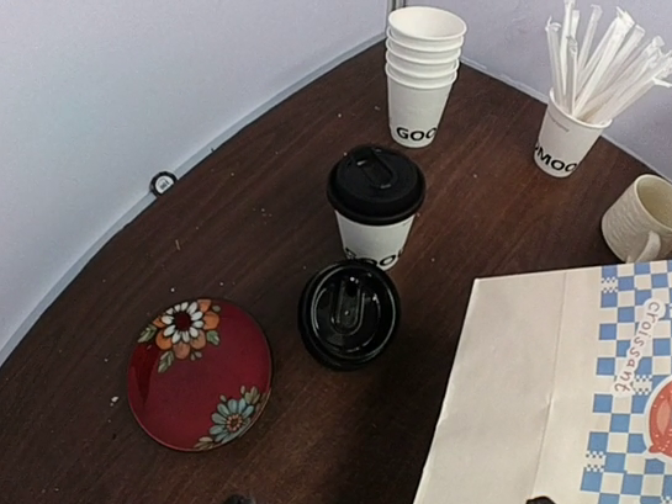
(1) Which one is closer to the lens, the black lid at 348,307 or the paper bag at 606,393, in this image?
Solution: I'd say the paper bag.
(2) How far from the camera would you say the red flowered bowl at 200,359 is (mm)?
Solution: The depth is 387 millimeters.
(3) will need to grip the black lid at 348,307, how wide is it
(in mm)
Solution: Best guess: 87 millimeters.
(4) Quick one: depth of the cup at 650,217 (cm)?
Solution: I'd estimate 40.5 centimeters.
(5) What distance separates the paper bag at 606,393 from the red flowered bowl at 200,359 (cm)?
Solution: About 35.8 centimeters.
